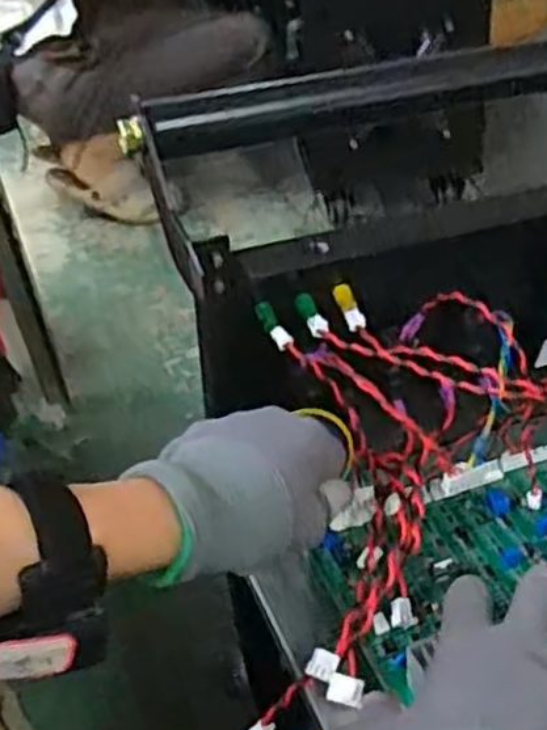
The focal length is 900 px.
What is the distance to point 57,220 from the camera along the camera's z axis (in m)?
1.904

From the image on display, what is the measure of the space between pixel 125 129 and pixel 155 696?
568 millimetres

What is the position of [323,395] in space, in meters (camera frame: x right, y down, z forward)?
(0.027, 0.018, 0.487)

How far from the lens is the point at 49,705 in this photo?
83.6 centimetres

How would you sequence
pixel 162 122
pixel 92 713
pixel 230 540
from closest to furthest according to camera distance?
pixel 230 540 → pixel 162 122 → pixel 92 713

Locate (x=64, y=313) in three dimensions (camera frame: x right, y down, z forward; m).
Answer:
(-0.342, -0.069, 1.612)

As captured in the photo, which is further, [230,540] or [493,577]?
[493,577]

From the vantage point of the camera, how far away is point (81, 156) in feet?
5.931

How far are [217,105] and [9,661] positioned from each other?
266 mm

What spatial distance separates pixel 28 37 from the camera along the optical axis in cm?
166.1

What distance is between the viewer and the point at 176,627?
85.1 cm

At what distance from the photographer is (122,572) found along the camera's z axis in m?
0.376

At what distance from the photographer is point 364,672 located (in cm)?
42.4

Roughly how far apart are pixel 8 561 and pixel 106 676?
550 millimetres

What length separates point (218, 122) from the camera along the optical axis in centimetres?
45.5

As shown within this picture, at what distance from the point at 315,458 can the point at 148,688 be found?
18.94 inches

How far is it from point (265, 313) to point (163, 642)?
506 mm

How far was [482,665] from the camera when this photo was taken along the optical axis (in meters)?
0.351

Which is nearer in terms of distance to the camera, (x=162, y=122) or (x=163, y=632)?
(x=162, y=122)

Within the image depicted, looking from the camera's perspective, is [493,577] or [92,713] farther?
[92,713]

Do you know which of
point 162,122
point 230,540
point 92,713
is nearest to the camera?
point 230,540

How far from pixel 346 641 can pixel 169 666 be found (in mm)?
460

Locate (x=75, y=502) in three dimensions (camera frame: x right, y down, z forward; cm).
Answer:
(-7.9, 5.8, 37.1)
